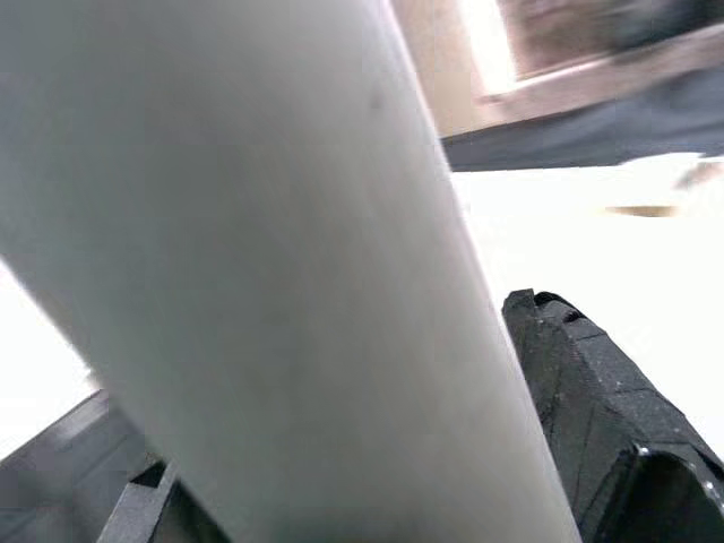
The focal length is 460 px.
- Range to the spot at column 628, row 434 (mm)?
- Approximately 59 millimetres.
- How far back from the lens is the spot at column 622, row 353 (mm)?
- Roughly 74 millimetres.
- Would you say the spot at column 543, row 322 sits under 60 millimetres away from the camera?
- No.
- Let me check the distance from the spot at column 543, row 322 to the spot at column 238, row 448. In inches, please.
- ~2.2 inches
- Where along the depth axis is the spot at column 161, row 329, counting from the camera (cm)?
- Approximately 5.4 centimetres.
